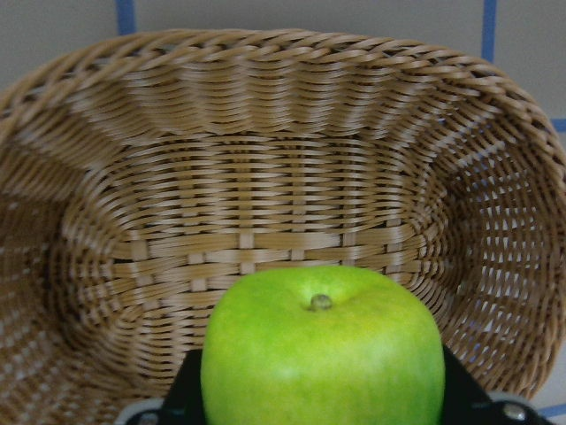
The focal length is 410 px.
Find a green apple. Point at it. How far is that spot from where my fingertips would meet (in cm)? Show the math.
Where the fingertips would meet: pixel (315, 360), depth ~ 16.0 cm
Green apple: pixel (321, 344), depth ~ 12.5 cm
Forward = object depth - fingertip depth = 12.5 - 16.0 = -3.5 cm
Right of the fingertips ~ -0.1 cm
Down from the fingertips ~ -1.8 cm
Total distance = sqrt(forward**2 + right**2 + down**2) = sqrt((-3.5)**2 + (-0.1)**2 + (-1.8)**2) = 3.9 cm
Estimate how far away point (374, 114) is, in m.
0.233
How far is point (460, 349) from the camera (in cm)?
26.6
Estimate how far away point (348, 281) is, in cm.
15.8
